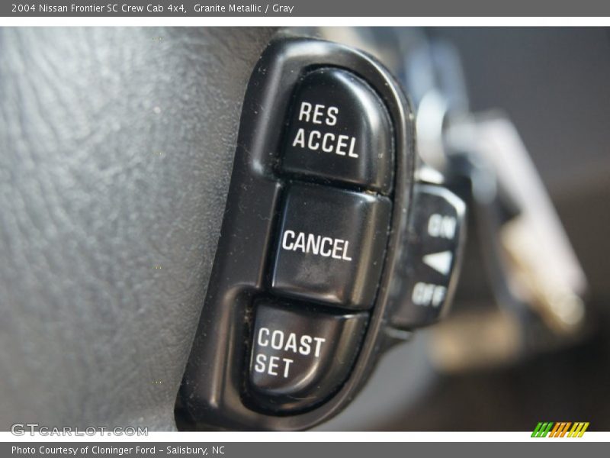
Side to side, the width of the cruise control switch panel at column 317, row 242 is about 3.8 centimeters.
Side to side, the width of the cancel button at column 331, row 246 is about 1.8 centimeters.
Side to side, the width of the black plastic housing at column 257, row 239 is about 2.9 centimeters.
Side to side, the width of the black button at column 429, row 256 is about 1.0 centimeters.
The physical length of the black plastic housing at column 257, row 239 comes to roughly 6.4 centimeters.
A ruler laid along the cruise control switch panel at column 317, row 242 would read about 6.2 centimeters.
